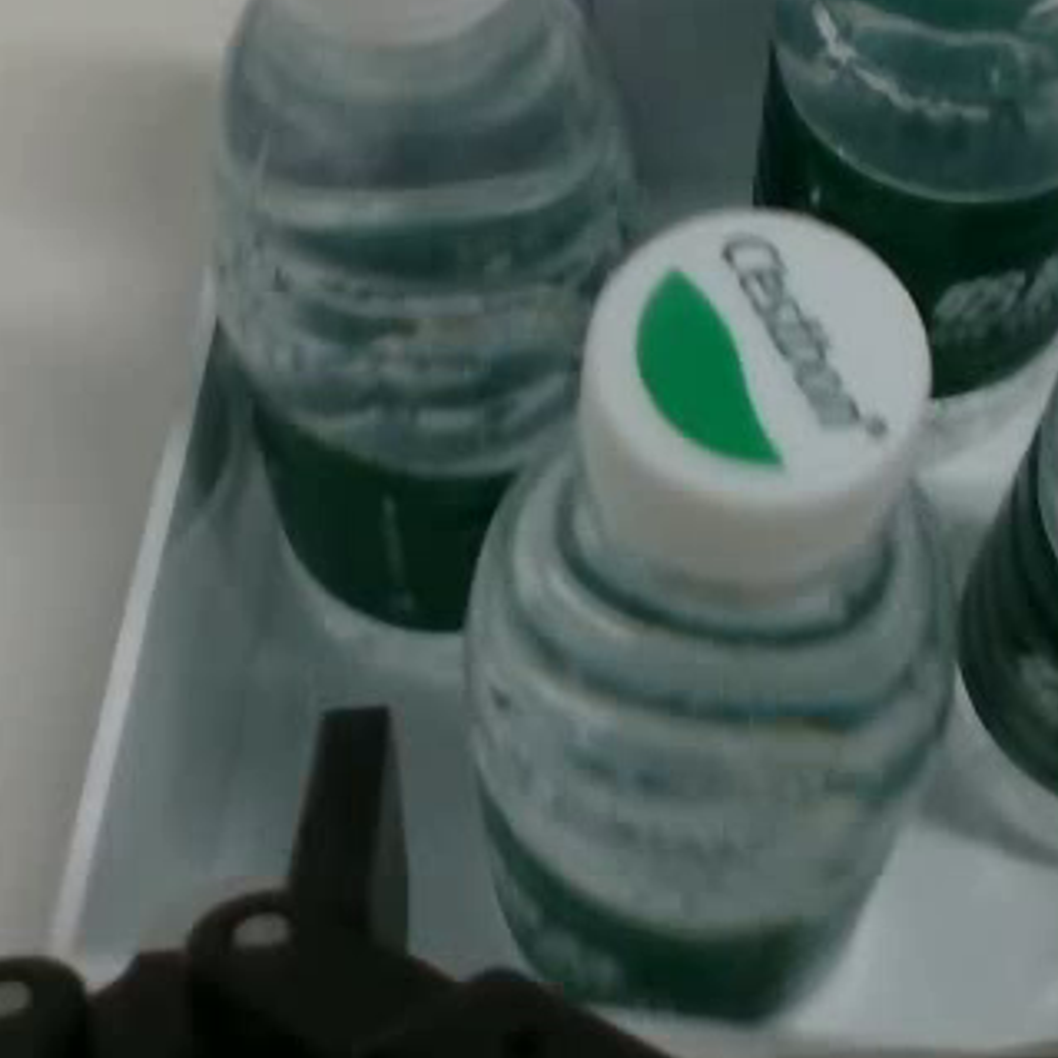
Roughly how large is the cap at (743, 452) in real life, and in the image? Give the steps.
Real size ≈ 3.4 cm
Edge pixels: (722, 581), (783, 218)
Apparent size = √((783 − 722)² + (581 − 218)²) = 368 px
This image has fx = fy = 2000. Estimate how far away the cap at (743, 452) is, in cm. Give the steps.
Distance = focal length × real size / apparent size = 2000 × 3.4 / 368 = 18.5 cm
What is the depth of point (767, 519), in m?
0.178
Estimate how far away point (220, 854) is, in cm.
34.8
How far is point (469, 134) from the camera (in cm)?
23.3
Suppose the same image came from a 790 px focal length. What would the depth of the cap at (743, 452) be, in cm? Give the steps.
Distance = focal length × real size / apparent size = 790 × 3.4 / 368 = 7.3 cm
